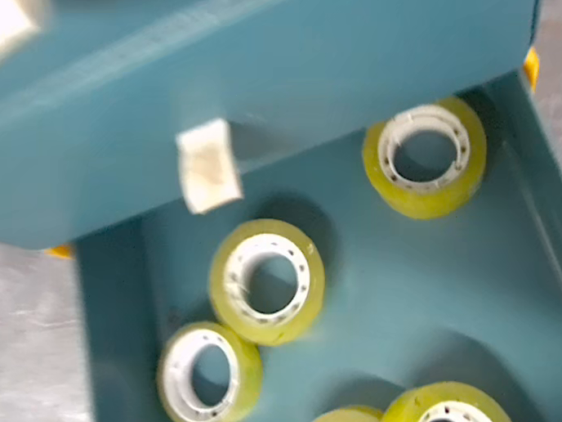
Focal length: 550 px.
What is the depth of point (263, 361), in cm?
25.0
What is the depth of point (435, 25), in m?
0.135
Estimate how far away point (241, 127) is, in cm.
15.8
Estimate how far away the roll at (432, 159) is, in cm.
22.1
